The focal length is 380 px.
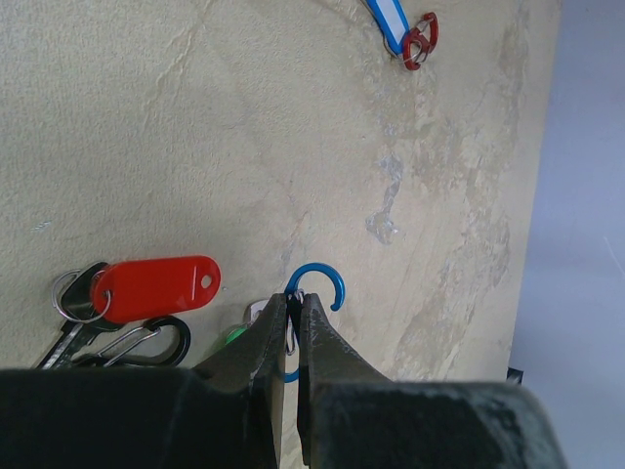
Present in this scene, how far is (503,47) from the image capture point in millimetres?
348

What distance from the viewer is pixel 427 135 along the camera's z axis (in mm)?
271

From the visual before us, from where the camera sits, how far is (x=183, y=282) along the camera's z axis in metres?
0.15

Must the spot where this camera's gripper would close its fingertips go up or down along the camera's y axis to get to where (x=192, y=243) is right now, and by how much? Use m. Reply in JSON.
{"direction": "up", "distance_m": 0.022}

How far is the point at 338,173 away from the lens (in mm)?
208

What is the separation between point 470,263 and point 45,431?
1.243 feet

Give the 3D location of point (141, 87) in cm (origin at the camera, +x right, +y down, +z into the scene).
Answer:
(-6.0, -5.1, 12.7)

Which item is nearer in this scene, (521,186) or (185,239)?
(185,239)

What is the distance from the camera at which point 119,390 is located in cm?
3.2

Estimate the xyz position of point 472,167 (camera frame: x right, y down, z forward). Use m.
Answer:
(0.137, -0.062, 0.336)

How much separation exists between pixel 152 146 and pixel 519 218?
45.0cm

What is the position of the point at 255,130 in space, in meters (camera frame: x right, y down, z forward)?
(-0.027, -0.046, 0.164)

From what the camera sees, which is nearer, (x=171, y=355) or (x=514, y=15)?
(x=171, y=355)

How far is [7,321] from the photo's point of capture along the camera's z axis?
11.1 cm

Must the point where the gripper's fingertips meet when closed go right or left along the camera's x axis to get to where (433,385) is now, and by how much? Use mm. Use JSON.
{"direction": "right", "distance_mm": 18}

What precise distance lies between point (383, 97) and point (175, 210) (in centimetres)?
14.4

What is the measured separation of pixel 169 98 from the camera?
13.5 cm

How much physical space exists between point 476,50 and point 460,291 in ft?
0.69

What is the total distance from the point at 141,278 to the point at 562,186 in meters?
0.54

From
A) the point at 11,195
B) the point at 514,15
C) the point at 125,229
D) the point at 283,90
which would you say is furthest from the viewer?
the point at 514,15

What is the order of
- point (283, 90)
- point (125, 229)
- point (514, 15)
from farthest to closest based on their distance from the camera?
1. point (514, 15)
2. point (283, 90)
3. point (125, 229)

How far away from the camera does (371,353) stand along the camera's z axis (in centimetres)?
26.2

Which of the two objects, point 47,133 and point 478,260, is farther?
point 478,260

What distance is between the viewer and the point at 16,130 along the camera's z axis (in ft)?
0.35

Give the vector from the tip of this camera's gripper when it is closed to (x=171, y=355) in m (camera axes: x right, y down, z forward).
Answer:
(-0.050, 0.022, 0.002)

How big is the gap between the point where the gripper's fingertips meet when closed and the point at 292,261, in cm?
4.7

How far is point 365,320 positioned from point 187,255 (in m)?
0.14
